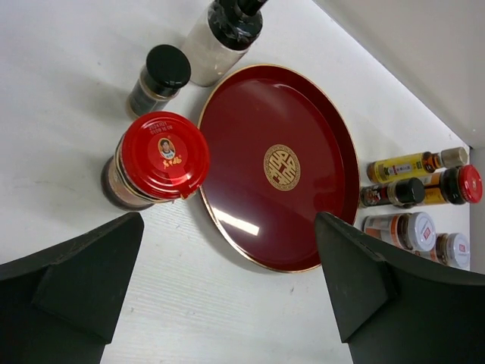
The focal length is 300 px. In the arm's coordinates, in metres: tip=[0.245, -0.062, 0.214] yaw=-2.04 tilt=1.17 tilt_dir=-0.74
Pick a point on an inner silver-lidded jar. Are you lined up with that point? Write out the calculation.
Inner silver-lidded jar: pixel (404, 227)
Going straight down, the gripper lands at: (131, 236)
Gap right in the picture ≈ 0.390 m
Gap up in the picture ≈ 0.017 m
Picture right, in the arm's axes = (cos(yaw), sin(yaw)) = (cos(-2.04), sin(-2.04)) = (-0.452, -0.892)
Picture up, in the arm's axes = (-sin(yaw), cos(yaw)) = (0.892, -0.452)
Move = gap right * picture right + gap up * picture up = 0.390 * (-0.452, -0.892) + 0.017 * (0.892, -0.452) = (-0.161, -0.356) m
New position = tip + move = (0.245, -0.062) + (-0.161, -0.356) = (0.084, -0.418) m
Distance to move = sqrt((-0.161)^2 + (-0.356)^2) = 0.391 m
Lined up (within 0.02 m)? 0.391 >= 0.02, so no
